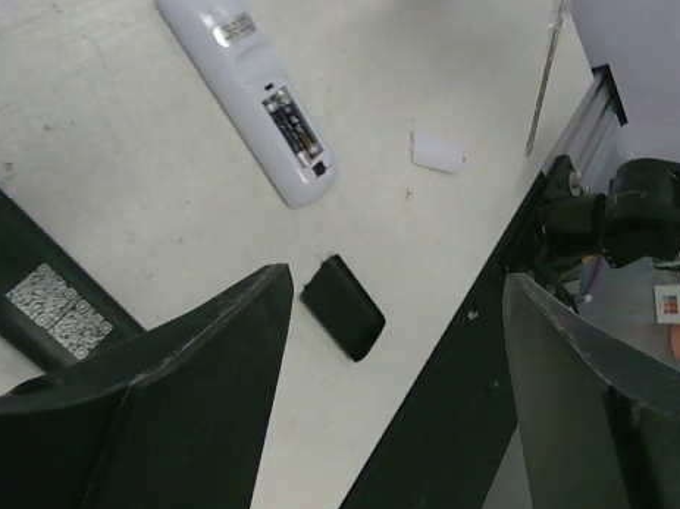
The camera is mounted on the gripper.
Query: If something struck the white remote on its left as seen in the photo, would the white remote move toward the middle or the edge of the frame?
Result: the middle
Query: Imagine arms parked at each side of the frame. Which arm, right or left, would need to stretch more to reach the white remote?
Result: right
